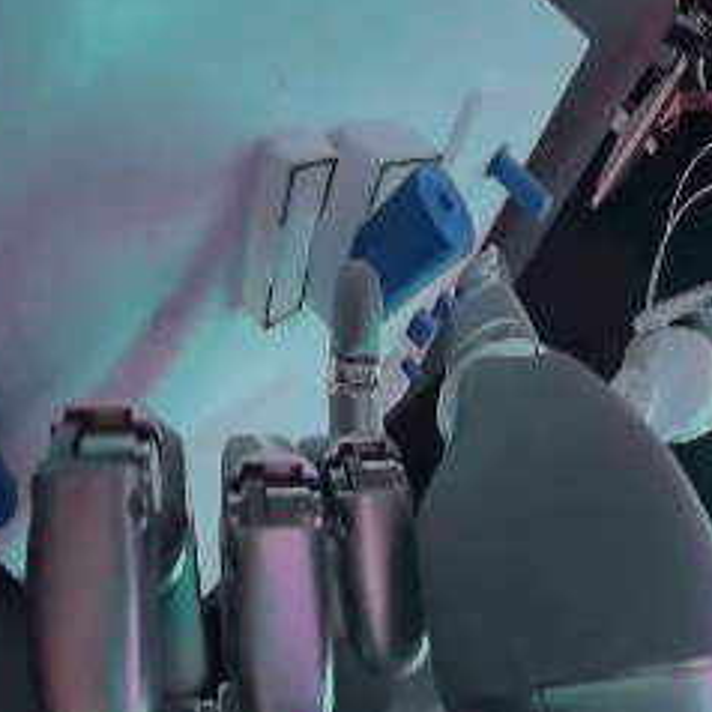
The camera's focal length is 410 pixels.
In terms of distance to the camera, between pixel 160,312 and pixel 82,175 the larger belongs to pixel 160,312.
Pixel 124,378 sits 11.9 centimeters from the camera.
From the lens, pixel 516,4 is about 14.9 centimeters away.
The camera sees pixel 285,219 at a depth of 12.1 centimeters.
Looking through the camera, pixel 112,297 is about 10.1 centimeters away.
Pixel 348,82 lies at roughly 11.8 centimeters from the camera.
